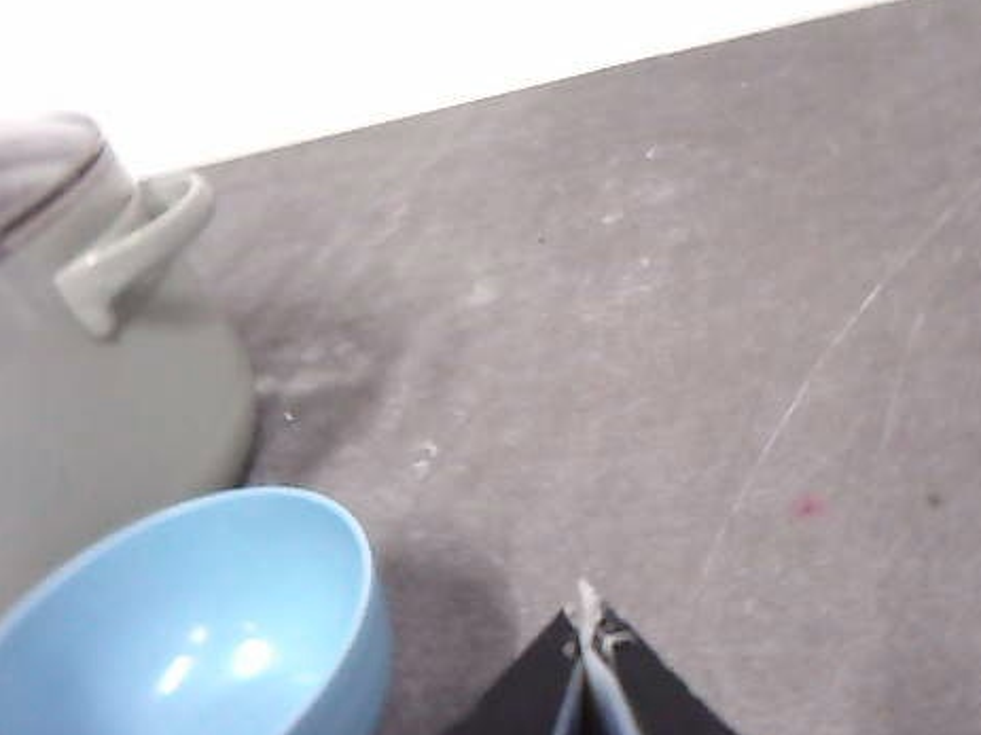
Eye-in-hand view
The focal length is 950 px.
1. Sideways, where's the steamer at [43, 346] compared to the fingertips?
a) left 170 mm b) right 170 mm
a
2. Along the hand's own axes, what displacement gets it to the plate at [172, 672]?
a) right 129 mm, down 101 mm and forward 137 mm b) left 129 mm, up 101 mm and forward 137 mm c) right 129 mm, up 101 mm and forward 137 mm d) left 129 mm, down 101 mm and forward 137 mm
d
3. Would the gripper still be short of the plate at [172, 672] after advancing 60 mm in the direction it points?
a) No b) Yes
b
